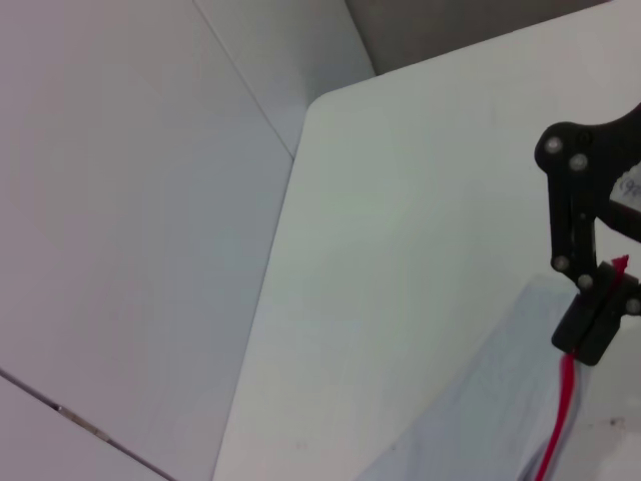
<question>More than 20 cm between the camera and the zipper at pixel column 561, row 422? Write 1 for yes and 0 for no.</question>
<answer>1</answer>
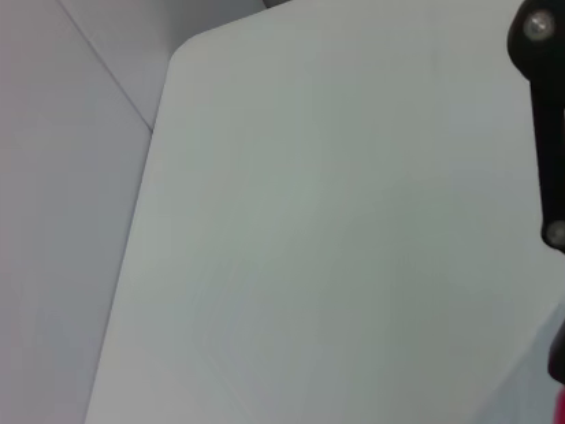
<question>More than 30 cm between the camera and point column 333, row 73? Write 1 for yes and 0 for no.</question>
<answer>1</answer>
